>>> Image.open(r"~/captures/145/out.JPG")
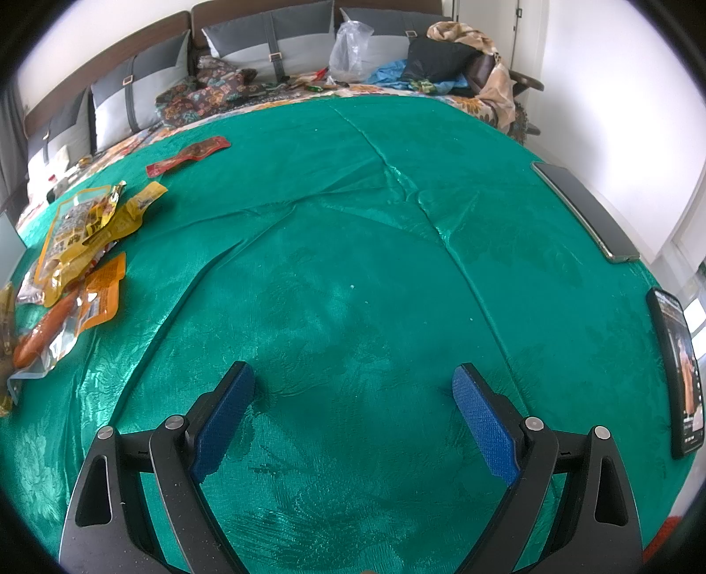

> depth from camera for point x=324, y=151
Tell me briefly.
Roughly 25.6 cm from the viewpoint.
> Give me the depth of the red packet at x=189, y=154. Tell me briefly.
26.6 cm or so.
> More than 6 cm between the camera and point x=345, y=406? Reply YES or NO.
YES
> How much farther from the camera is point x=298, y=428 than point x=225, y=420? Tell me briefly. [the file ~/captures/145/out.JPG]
Estimated 2.2 cm.
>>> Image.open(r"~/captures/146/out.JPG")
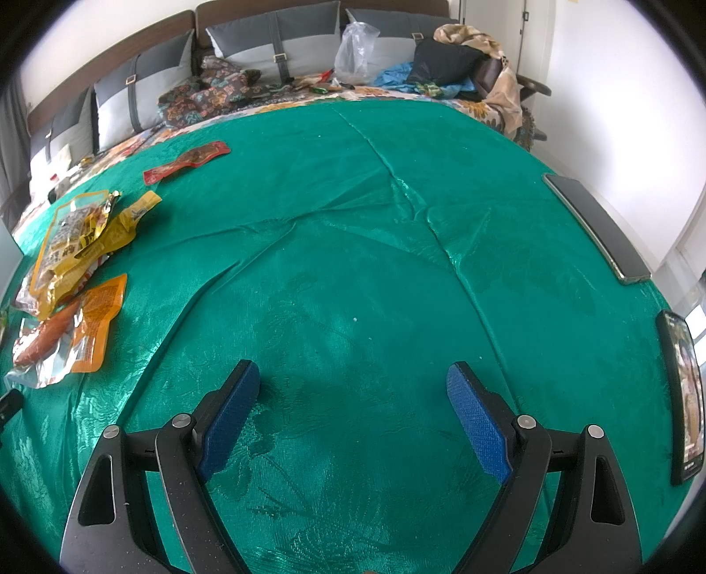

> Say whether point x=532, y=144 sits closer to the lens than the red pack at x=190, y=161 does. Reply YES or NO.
NO
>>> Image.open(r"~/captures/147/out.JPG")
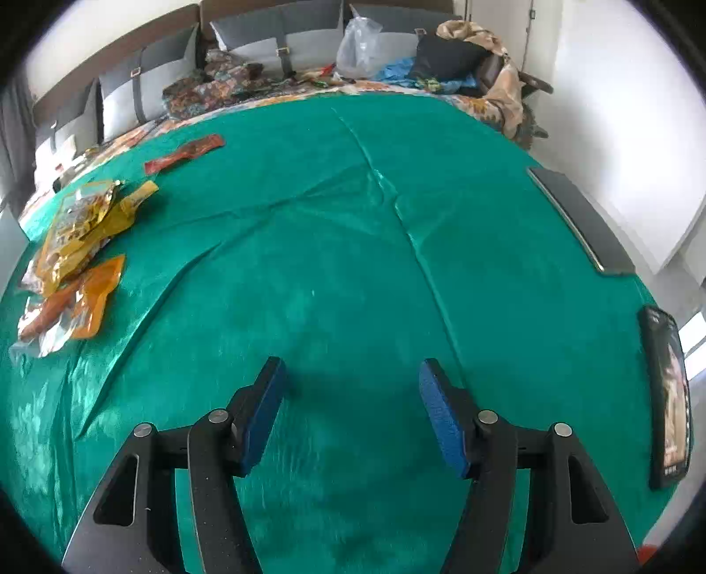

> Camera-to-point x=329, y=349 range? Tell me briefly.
Maybe 14.2 cm.
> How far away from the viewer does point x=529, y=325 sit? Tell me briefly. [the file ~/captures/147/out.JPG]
I'd say 14.7 cm.
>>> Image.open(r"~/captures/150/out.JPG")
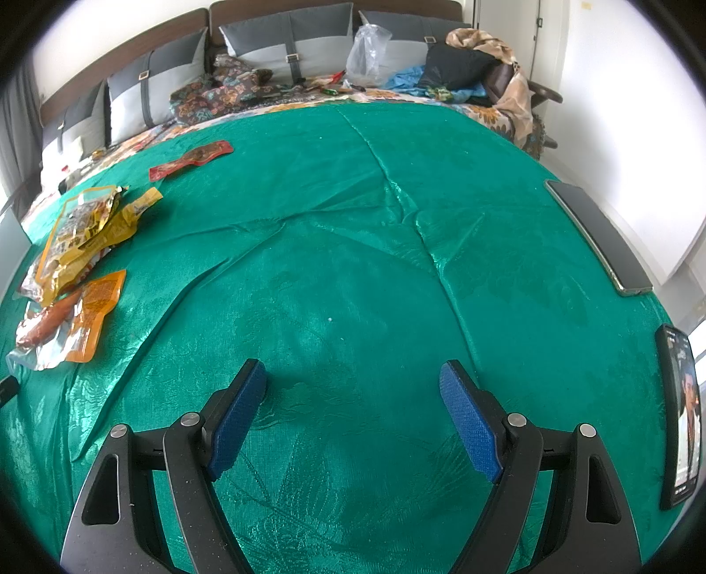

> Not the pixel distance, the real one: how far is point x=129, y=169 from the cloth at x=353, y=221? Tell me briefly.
They're about 42.9 cm apart.
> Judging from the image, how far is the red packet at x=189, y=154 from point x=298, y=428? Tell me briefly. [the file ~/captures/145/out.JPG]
Roughly 33.4 cm in a straight line.
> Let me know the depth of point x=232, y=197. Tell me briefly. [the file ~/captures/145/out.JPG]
It's about 20.8 cm away.
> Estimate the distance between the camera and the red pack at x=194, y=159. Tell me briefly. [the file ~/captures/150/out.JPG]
Estimated at 26.8 cm.
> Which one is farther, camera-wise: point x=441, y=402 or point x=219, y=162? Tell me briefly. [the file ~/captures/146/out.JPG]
I'd go with point x=219, y=162.
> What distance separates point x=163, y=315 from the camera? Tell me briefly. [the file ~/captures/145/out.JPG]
The camera is 13.7 cm from point x=163, y=315.
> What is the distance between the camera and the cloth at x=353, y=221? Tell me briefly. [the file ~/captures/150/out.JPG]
About 18.8 cm from the camera.
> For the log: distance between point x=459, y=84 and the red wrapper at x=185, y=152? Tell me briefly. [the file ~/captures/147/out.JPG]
My estimate is 100.0 cm.
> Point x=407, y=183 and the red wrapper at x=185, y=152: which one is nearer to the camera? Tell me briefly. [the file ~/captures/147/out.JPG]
Closer: point x=407, y=183
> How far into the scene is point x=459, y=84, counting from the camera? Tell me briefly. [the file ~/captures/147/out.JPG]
It's roughly 75.2 cm from the lens.
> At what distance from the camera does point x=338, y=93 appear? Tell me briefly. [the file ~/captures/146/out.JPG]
Roughly 73.9 cm.
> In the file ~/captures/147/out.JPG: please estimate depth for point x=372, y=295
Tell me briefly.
Maybe 16.1 cm.
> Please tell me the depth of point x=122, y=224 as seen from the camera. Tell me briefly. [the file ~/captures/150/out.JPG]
That's 18.5 cm.
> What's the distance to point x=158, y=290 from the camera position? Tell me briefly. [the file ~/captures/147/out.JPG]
Somewhere near 16.4 cm.
